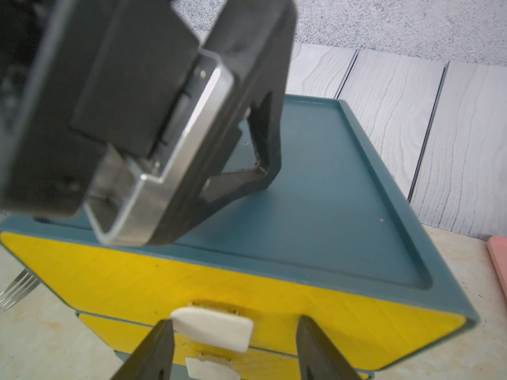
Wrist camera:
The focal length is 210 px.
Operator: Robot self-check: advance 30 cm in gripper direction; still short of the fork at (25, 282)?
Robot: no
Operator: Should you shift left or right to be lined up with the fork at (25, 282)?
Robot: left
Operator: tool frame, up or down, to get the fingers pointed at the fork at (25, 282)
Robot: down
